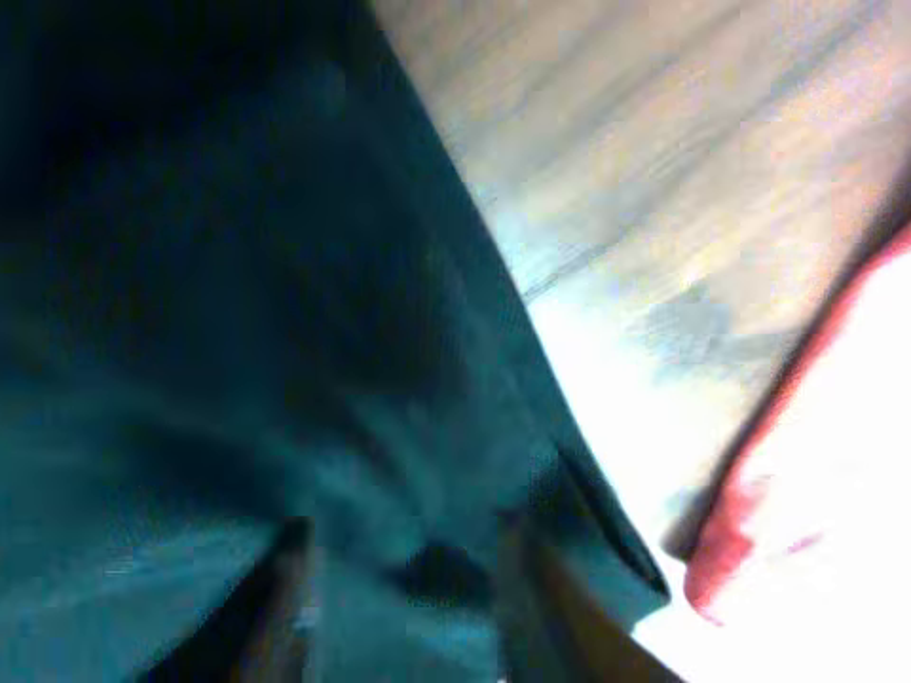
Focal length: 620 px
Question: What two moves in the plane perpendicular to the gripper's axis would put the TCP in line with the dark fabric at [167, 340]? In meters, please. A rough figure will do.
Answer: The gripper should go 0.03 m to the left and 0.03 m up.

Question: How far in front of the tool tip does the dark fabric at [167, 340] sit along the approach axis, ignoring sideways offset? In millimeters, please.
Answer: Estimated 12 mm.

